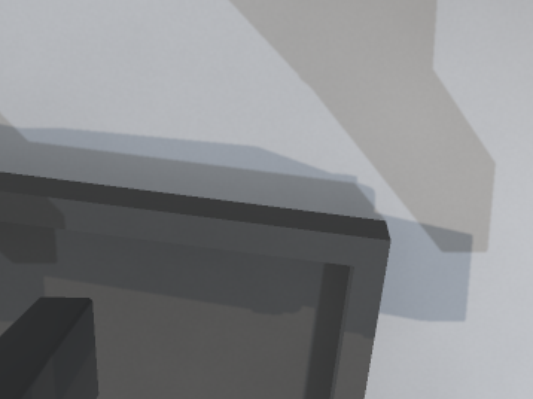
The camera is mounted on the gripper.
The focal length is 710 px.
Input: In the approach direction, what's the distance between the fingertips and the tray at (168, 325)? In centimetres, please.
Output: 2.1 centimetres
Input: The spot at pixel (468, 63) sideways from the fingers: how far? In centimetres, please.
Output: 2.6 centimetres right
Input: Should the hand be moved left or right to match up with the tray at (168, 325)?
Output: left
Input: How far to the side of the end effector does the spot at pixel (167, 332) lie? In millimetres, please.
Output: 31 millimetres left
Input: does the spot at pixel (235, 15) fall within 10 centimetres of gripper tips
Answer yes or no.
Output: yes
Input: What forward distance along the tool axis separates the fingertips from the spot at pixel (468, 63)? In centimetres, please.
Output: 2.4 centimetres
